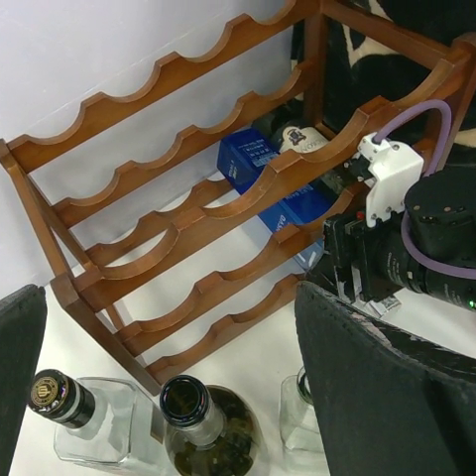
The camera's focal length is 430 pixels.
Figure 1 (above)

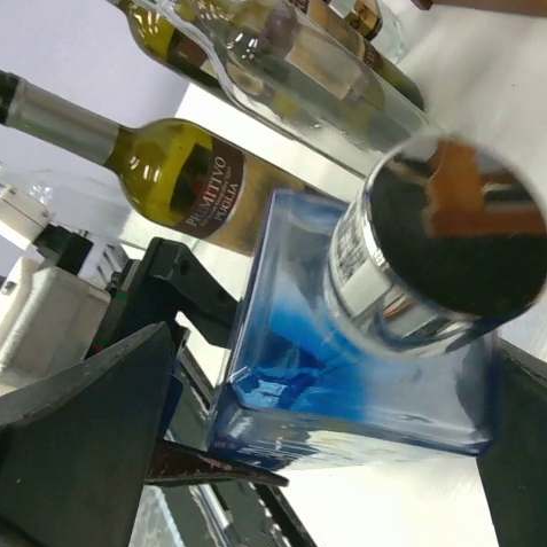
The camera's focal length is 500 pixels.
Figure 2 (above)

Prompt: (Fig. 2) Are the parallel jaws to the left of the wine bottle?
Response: nope

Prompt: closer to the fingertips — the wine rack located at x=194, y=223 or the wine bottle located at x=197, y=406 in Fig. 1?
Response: the wine bottle

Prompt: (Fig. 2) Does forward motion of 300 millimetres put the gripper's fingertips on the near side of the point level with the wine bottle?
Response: nope

